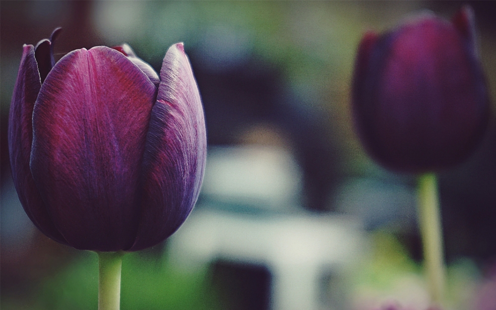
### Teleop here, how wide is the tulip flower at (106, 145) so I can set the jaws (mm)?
56 mm

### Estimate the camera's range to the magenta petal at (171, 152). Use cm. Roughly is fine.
22 cm

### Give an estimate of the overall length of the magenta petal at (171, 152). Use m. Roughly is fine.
0.06 m

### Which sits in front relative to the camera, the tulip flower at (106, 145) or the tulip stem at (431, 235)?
the tulip flower

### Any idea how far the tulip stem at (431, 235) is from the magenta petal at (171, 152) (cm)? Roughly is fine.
12 cm

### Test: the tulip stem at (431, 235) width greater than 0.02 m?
no

